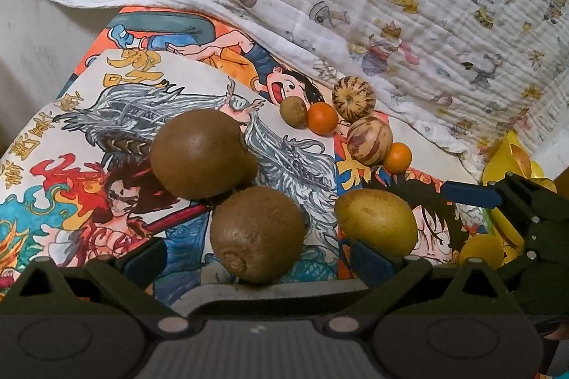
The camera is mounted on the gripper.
object width the brown kiwi near x=200, y=157 (inches): 2.4
